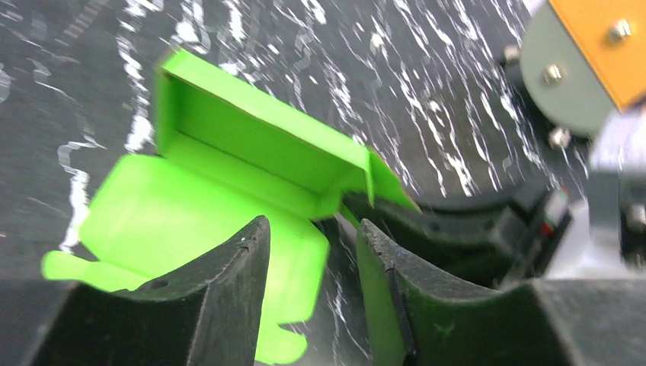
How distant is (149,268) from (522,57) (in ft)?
1.824

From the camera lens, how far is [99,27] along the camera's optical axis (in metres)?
0.253

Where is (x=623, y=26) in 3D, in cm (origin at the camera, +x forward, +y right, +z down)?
(38.0, 35.7, -18.6)

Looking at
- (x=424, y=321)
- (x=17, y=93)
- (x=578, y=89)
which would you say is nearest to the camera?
(x=424, y=321)

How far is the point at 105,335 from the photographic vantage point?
0.041 metres

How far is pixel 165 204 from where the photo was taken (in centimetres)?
22.3

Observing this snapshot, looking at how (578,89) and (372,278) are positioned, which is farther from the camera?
(578,89)

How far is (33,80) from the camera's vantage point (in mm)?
218

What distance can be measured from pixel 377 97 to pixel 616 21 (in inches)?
12.12

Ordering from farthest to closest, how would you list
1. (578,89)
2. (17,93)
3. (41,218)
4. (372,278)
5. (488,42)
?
(488,42), (578,89), (17,93), (41,218), (372,278)

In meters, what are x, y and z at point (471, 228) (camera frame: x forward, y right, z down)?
(0.166, 0.078, 0.021)

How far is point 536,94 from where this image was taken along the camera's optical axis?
1.560 ft

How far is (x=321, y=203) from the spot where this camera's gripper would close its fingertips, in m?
0.116

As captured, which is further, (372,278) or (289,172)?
(289,172)

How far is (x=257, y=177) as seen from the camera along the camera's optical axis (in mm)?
257

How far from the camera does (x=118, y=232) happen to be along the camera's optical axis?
20.4 centimetres

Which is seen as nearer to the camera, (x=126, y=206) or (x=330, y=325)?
(x=126, y=206)

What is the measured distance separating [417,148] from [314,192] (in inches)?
5.80

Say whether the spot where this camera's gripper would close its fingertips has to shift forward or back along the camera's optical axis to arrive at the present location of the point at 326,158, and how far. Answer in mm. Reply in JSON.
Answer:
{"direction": "forward", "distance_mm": 78}

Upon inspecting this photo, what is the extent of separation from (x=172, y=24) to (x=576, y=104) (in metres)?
0.496

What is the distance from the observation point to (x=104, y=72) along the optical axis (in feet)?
0.791

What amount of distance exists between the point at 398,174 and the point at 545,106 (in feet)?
0.992

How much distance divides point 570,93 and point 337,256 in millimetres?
411

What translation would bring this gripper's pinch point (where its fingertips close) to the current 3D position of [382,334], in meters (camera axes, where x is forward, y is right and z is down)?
(-0.054, 0.021, 0.025)

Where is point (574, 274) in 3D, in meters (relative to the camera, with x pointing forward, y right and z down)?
(0.133, 0.105, 0.036)

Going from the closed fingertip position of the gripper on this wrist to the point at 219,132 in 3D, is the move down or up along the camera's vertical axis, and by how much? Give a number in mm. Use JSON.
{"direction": "up", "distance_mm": 56}

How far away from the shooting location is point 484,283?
165mm
